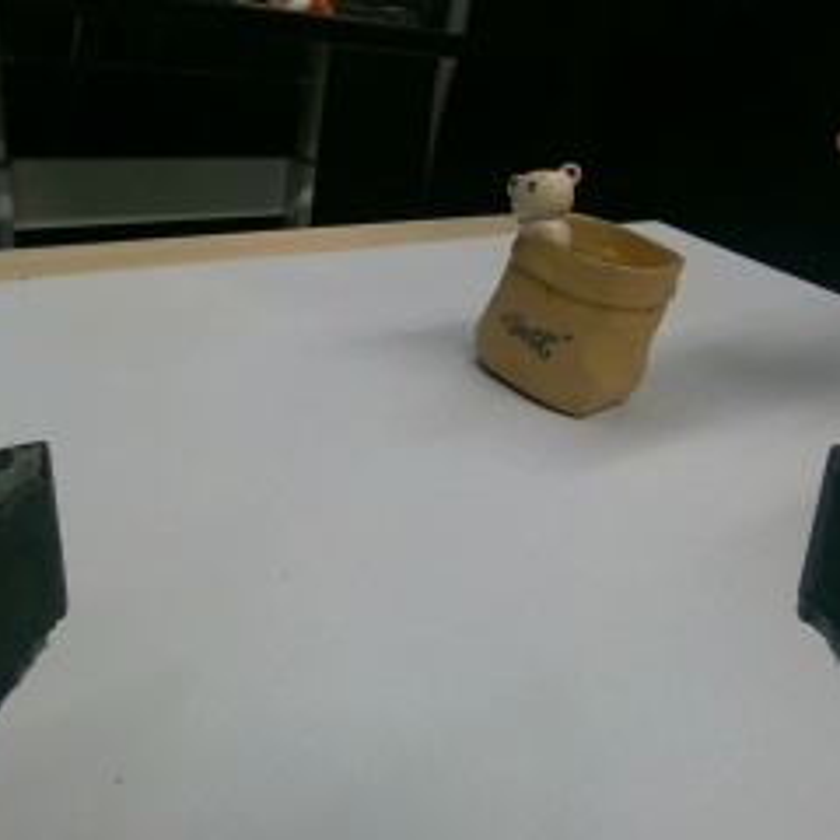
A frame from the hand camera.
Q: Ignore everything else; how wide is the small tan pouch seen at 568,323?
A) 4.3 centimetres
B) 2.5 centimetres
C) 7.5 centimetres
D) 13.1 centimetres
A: C) 7.5 centimetres
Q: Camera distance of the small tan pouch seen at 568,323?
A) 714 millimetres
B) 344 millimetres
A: B) 344 millimetres
